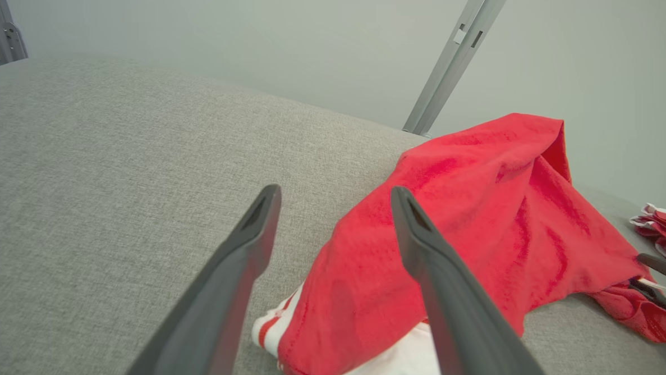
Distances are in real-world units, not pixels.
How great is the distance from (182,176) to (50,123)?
0.414 feet

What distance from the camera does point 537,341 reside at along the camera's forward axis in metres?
0.195

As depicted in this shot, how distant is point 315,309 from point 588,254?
24.6 centimetres

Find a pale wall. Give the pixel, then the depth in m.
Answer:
(245,32), 0.573 m

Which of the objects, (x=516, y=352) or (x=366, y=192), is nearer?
(x=516, y=352)

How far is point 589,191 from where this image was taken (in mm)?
466

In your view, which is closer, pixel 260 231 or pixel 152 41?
pixel 260 231

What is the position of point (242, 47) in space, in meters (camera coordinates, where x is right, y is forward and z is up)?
(-0.203, 0.594, 0.314)

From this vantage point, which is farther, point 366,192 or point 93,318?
point 366,192

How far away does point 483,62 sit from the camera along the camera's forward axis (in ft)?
2.040

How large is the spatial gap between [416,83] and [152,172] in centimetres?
60.5

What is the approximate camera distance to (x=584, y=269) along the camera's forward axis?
21.9 cm

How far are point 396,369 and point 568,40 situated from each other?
2.554ft

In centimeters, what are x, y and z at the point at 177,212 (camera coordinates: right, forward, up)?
(-10.6, 18.3, -1.7)

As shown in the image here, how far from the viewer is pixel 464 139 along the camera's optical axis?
0.306 meters

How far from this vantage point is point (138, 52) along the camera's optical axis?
1.953ft

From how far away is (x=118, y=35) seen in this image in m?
0.571

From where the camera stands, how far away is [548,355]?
0.622ft
